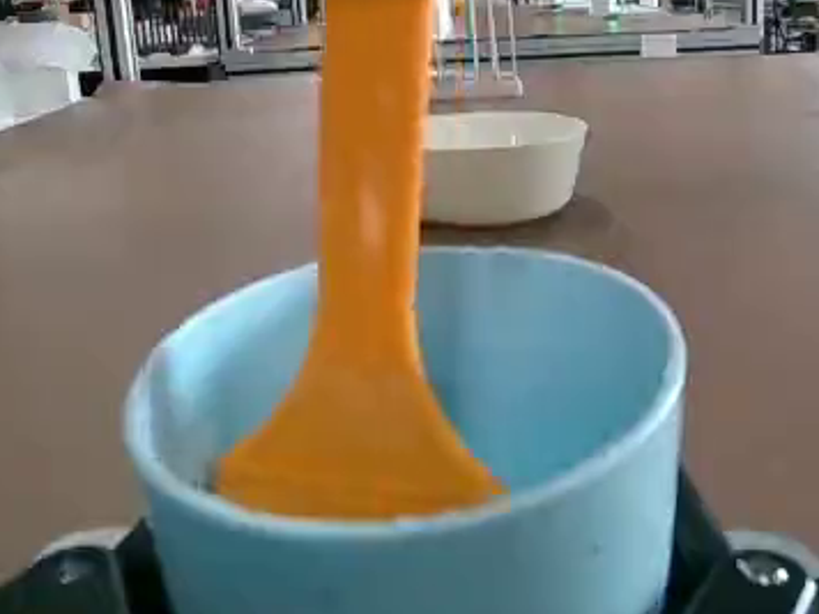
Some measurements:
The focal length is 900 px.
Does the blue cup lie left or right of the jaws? Right.
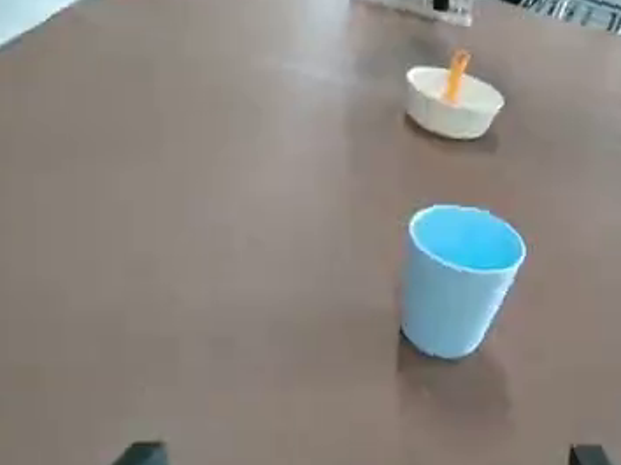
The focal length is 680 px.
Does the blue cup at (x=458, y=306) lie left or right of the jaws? Right.
